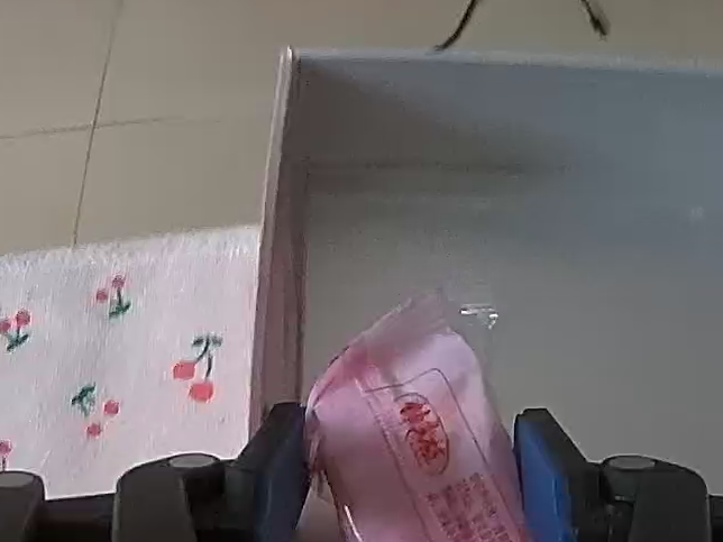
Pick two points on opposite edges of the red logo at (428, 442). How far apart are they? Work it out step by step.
True size ≈ 1.5 cm
Endpoints: (404, 395), (443, 471)
Size in pixels = sqrt((443 - 404)^2 + (471 - 395)^2) = 85 px
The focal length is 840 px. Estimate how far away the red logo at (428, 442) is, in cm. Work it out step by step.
Distance = focal length * true size / size in pixels = 840 * 1.5 / 85 = 14.8 cm
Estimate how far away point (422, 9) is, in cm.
85.0
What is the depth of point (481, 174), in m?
0.243
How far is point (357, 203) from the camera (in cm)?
23.9
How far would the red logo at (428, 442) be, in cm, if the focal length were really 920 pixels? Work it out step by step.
Distance = focal length * true size / size in pixels = 920 * 1.5 / 85 = 16.2 cm
